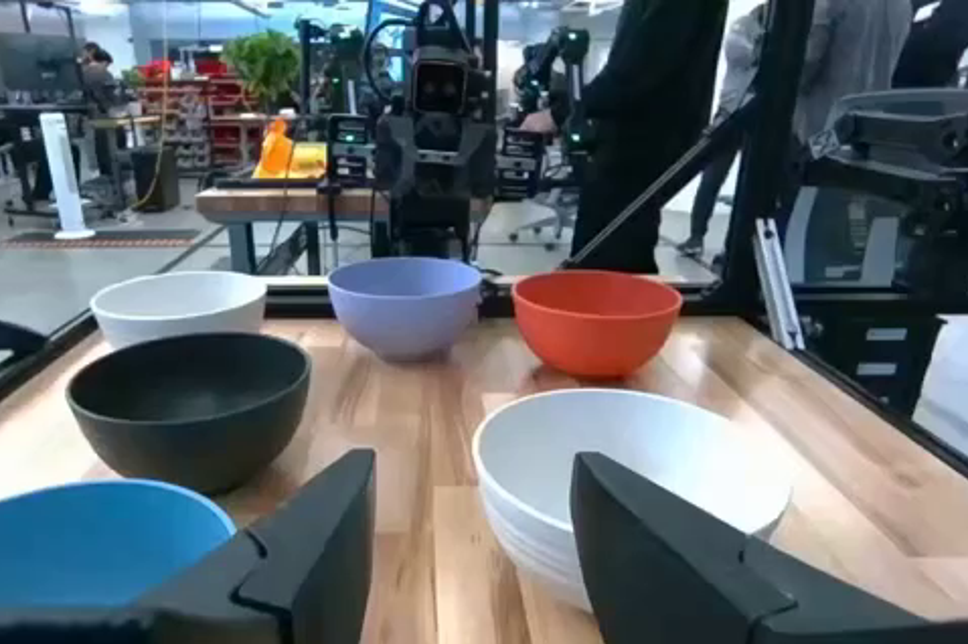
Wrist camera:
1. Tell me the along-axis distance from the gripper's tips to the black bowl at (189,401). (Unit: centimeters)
33.5 centimeters.
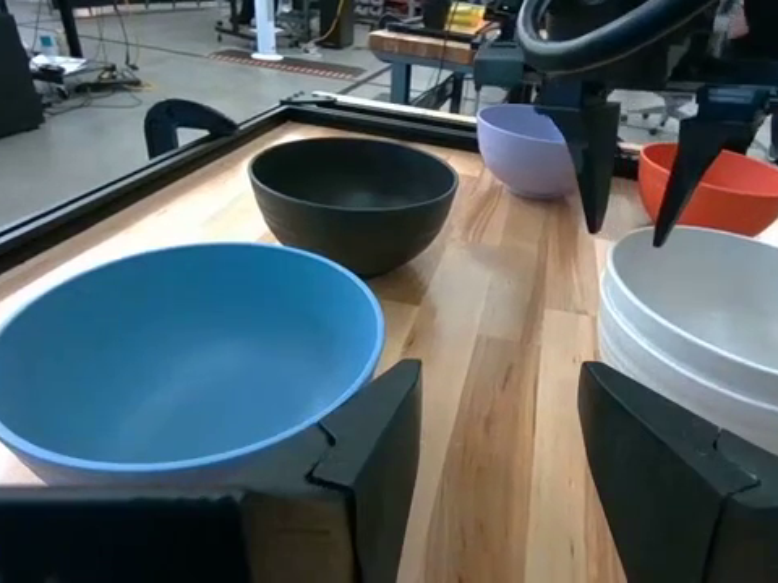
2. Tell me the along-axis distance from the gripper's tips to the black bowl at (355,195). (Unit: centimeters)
34.6 centimeters.
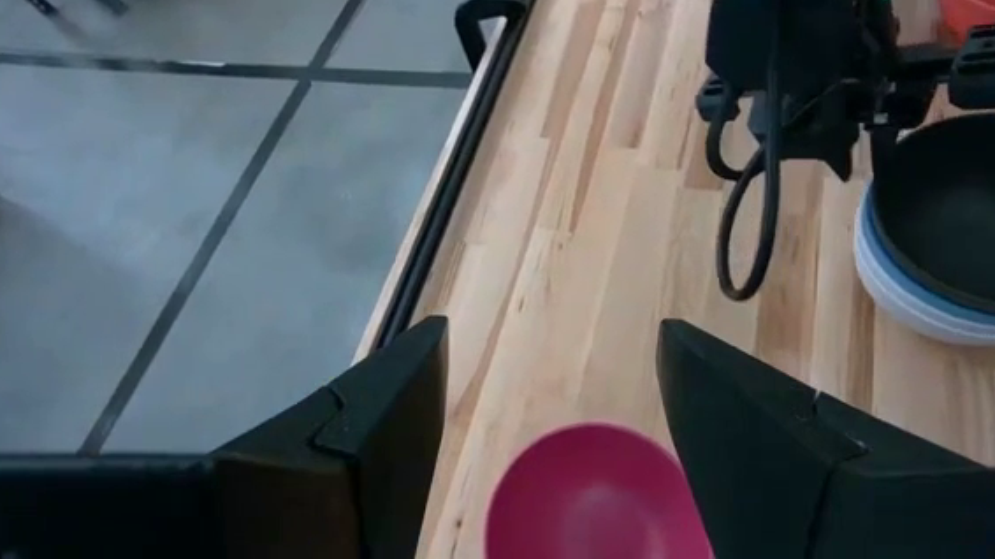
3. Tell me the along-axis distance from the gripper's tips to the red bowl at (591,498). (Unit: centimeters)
23.5 centimeters.
